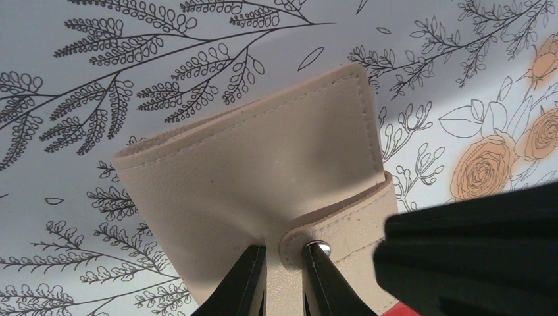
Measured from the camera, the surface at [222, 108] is 8.8 centimeters away.
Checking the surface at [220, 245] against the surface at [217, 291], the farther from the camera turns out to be the surface at [220, 245].
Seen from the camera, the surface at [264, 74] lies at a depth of 8.8 centimeters.
